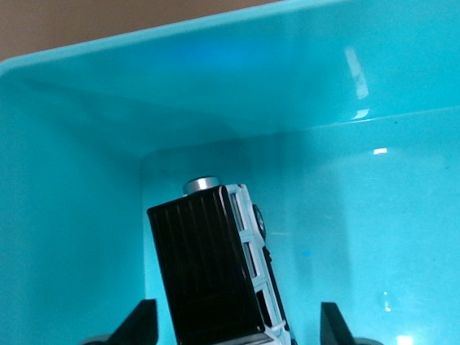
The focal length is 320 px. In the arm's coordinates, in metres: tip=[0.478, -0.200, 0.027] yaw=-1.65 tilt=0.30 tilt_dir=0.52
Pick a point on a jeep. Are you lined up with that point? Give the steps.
Jeep: at (213, 269)
Spot straight below the gripper: (241, 311)
Error right in the image ≈ -0.010 m
Error up in the image ≈ 0.023 m
Image right, in the arm's axes = (cos(yaw), sin(yaw)) = (cos(-1.65), sin(-1.65)) = (-0.079, -0.997)
Image up, in the arm's axes = (-sin(yaw), cos(yaw)) = (0.997, -0.079)
Move = error right * image right + error up * image up = -0.010 * (-0.079, -0.997) + 0.023 * (0.997, -0.079) = (0.024, 0.008) m
Target = tip + move = (0.478, -0.200) + (0.024, 0.008) = (0.502, -0.192) m
Length of the move = sqrt(0.024^2 + 0.008^2) = 0.025 m
Lined up (within 0.02 m)? 0.025 >= 0.02, so no
